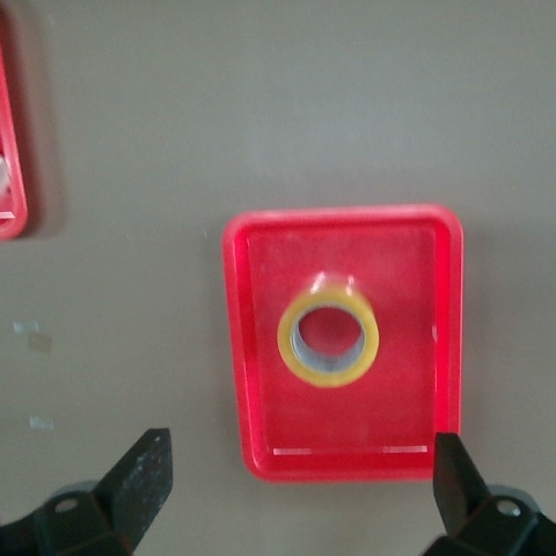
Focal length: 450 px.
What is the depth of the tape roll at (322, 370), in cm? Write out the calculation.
Physical span ≈ 11.5 cm
Opposite edges: (312, 289), (344, 385)
Apparent span = √((344 − 312)² + (385 − 289)²) = 101 px
Distance from the camera = focal length × physical span / apparent span = 450 × 11.5 / 101 = 51.2 cm
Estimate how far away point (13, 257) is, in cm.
54.1
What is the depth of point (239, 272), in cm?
51.1
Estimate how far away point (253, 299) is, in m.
0.539
